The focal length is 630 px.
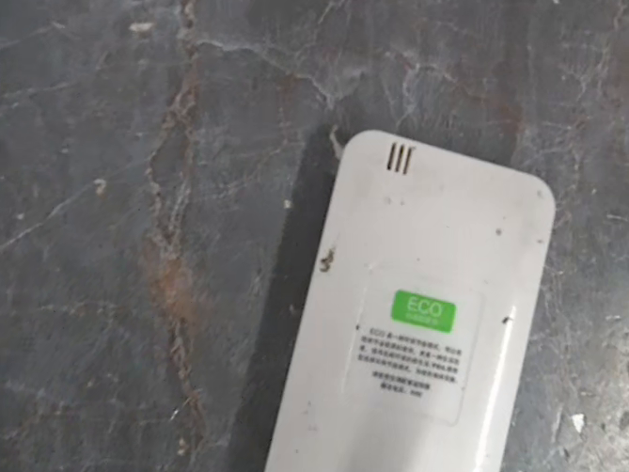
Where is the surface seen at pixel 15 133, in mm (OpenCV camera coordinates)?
(-77, -25, 172)

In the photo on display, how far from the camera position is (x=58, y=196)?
0.558 feet

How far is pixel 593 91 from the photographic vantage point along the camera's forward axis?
6.80 inches

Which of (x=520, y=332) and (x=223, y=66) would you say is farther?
(x=223, y=66)

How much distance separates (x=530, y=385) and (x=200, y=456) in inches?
3.51

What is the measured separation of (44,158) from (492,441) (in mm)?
132

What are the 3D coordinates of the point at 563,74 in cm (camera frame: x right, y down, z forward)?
(7.0, -4.2, 17.3)

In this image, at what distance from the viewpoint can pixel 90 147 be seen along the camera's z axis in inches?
6.75

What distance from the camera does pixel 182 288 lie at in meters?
0.168

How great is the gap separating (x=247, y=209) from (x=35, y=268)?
0.056 meters

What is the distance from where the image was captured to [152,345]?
167 mm

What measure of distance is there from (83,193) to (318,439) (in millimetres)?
85

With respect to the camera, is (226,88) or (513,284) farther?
(226,88)

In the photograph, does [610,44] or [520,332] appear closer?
[520,332]

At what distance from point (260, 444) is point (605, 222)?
0.357 ft

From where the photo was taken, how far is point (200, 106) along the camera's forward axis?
6.80 inches

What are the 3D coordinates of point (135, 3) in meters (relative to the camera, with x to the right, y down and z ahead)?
(-0.047, -0.058, 0.175)

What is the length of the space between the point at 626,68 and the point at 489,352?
0.087m

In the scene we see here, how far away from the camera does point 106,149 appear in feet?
0.563

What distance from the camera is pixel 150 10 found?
175mm

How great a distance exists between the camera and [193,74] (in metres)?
0.174
